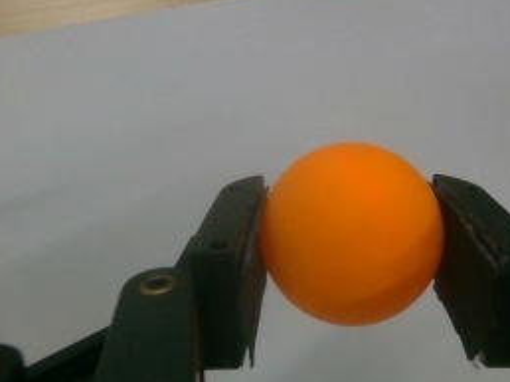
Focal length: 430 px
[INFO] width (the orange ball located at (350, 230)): 34 millimetres
